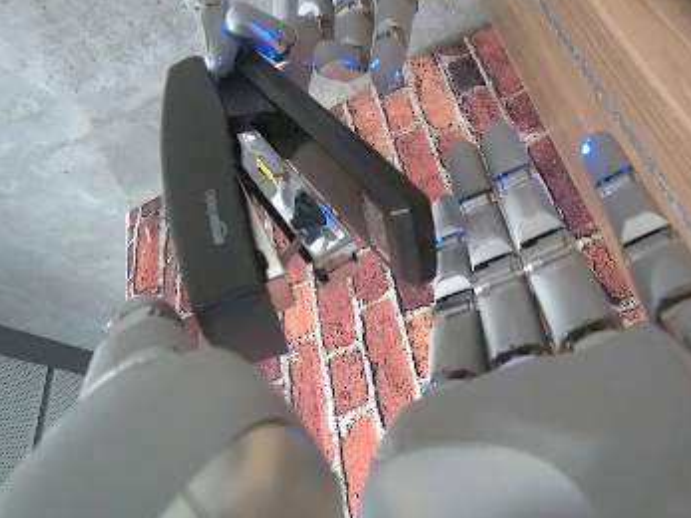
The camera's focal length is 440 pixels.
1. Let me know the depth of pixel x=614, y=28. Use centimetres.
29.7 cm
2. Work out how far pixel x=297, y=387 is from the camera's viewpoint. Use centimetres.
71.6 cm
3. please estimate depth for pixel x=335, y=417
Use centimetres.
66.2 cm
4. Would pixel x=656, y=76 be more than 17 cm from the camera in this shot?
Yes
